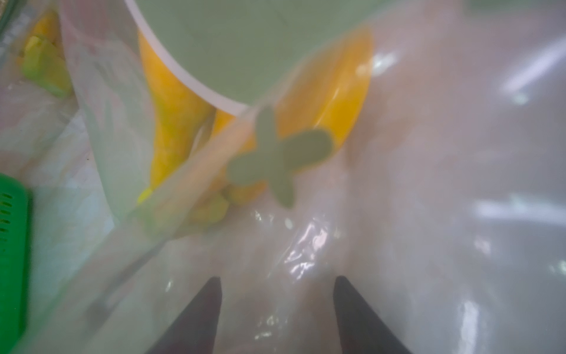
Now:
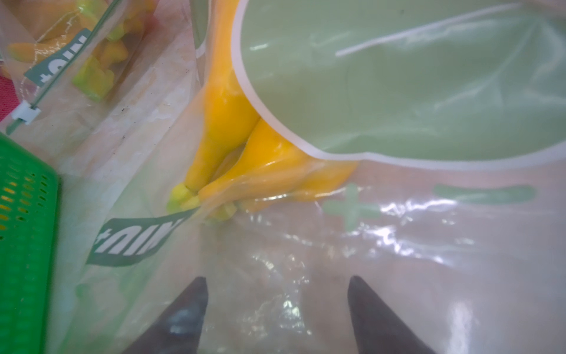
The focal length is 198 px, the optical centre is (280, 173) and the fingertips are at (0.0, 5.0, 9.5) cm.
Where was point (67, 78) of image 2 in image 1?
[14, 71]
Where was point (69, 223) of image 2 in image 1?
[43, 246]
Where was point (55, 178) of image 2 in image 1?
[24, 193]
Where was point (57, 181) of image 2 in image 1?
[26, 196]
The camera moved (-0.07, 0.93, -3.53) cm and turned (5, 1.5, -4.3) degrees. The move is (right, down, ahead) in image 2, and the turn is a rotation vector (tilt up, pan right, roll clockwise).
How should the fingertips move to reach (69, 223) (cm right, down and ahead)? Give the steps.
In image 1: (43, 246)
Lens distortion: small
Corrected for the turn = (43, 246) rotated by (-5, -1.5, 4.3) degrees = (16, 249)
Disparity in x = 16 − 69 = -53 px
Pixels from centre = 16 − 280 = -264 px
Depth = (focal length × move right − pixels from centre × move ahead) / disparity = (198 × (-0.07) − (-264) × (-3.53)) / (-53) = (-13.86 − 931.92) / (-53) = -945.78 / (-53) = 17.8 cm
Right of the camera ≈ -19.0 cm
Down from the camera ≈ 4.3 cm
From the fingertips = (right, down, depth) − fingertips = (-19.0, 4.3, 17.8) − (0.0, 5.0, 9.5) = (-19.0, -0.7, 8.3) cm
Between the fingers? no
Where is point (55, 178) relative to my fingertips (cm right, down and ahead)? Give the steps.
In image 1: (24, 193)
Lens distortion: small
Corrected for the turn = (24, 193) rotated by (-5, -1.5, 4.3) degrees = (6, 191)
Disparity in x = 6 − 55 = -49 px
Pixels from centre = 6 − 280 = -274 px
Depth = (focal length × move right − pixels from centre × move ahead) / disparity = (198 × (-0.07) − (-274) × (-3.53)) / (-49) = (-13.86 − 967.22) / (-49) = -981.08 / (-49) = 20.0 cm
Right of the camera = (x − centre x) × depth / focal length = (55 − 280) × 20.0 / 198 = -22.7 cm
Down from the camera = (y − centre y) × depth / focal length = (178 − 173) × 20.0 / 198 = 0.5 cm
From the fingertips = (right, down, depth) − fingertips = (-22.7, 0.5, 20.0) − (0.0, 5.0, 9.5) = (-22.7, -4.5, 10.5) cm
Between the fingers? no
